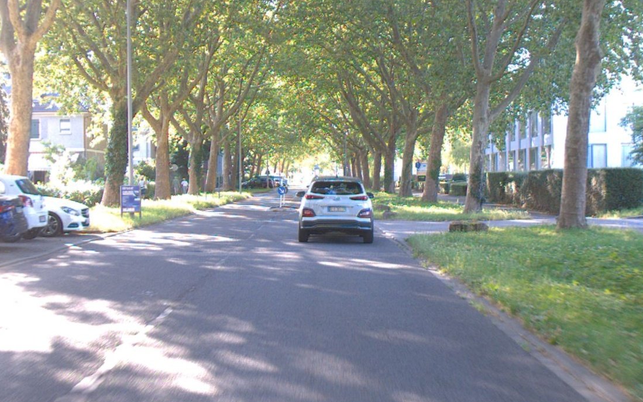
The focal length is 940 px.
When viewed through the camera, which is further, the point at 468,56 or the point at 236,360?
the point at 468,56

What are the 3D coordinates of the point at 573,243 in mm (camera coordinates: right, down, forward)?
(5217, 839, 19464)

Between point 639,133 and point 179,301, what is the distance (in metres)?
66.6

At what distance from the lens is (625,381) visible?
7150mm

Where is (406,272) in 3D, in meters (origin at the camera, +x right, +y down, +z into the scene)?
(1.41, 1.13, 15.60)

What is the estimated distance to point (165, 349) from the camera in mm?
8639

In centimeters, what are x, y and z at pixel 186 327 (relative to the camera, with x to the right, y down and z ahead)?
(-138, 124, 979)

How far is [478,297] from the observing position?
12424 mm

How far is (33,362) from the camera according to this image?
7.97 m

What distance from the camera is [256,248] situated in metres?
20.5

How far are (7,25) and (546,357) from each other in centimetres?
2414

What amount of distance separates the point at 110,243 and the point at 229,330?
1346 cm

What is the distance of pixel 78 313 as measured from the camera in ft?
35.8

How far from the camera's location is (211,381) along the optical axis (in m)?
7.27

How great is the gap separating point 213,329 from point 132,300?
9.00 ft

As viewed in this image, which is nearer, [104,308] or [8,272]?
[104,308]

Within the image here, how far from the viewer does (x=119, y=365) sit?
782 centimetres

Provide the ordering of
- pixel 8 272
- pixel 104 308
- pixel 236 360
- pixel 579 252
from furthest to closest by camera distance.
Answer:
pixel 579 252
pixel 8 272
pixel 104 308
pixel 236 360

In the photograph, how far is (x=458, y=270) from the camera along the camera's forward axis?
1522cm

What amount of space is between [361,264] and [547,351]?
8.58 meters

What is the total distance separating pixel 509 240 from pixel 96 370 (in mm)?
14917

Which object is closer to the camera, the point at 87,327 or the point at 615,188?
the point at 87,327

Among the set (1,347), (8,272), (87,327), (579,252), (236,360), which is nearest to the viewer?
(236,360)
